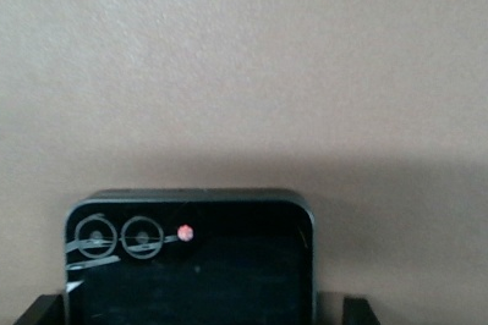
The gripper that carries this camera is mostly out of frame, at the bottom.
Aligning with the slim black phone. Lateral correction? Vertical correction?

Left: 0.3 centimetres and up: 1.9 centimetres

